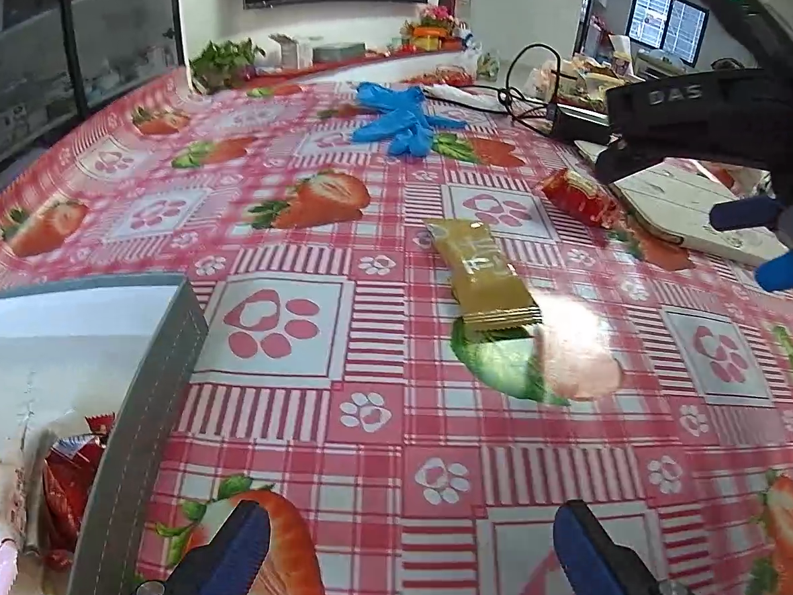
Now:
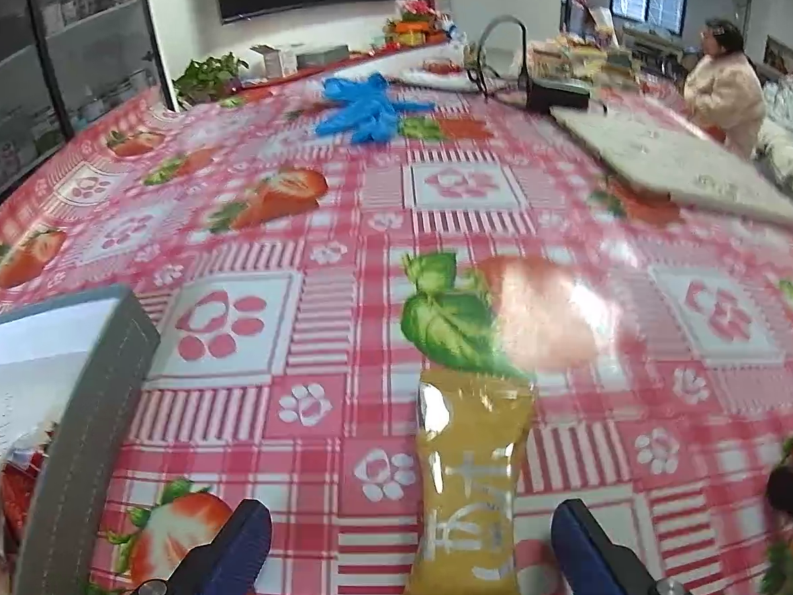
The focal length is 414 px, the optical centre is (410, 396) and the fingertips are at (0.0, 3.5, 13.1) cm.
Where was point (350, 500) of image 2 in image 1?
[412, 503]
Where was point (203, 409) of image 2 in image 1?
[261, 408]
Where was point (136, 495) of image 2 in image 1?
[189, 489]
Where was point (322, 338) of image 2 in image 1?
[378, 349]
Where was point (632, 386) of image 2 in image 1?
[646, 416]
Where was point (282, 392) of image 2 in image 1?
[342, 398]
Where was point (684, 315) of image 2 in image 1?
[691, 356]
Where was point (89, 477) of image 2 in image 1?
[141, 468]
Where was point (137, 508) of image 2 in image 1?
[190, 501]
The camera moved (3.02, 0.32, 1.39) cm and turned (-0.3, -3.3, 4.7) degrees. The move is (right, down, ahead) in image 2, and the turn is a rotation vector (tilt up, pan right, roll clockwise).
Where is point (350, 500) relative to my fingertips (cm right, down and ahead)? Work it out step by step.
In image 1: (412, 503)
Lens distortion: small
Corrected for the turn = (412, 503) rotated by (0.3, 3.3, -4.7) degrees = (445, 499)
Parallax in x = 445 − 350 = 95 px
Pixels from centre = 445 − 410 = 35 px
Depth = (focal length × move right − pixels from centre × move ahead) / parallax = (414 × 3.02 − 35 × 1.39) / 95 = (1250.28 − 48.65) / 95 = 1201.63 / 95 = 12.6 cm
Right of the camera ≈ -1.9 cm
Down from the camera ≈ 3.3 cm
Offset = (right, down, depth) − fingertips = (-1.9, 3.3, 12.6) − (0.0, 3.5, 13.1) = (-1.9, -0.2, -0.5) cm
Between the fingers? yes
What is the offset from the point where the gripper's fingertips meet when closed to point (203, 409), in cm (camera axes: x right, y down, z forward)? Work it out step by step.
In image 1: (261, 408)
Lens distortion: too large to triangulate
Depth ≈ 14.4 cm
Right of the camera ≈ -7.9 cm
Down from the camera ≈ 0.5 cm
Offset = (right, down, depth) − fingertips = (-7.9, 0.5, 14.4) − (0.0, 3.5, 13.1) = (-7.9, -3.0, 1.3) cm
Between the fingers? no
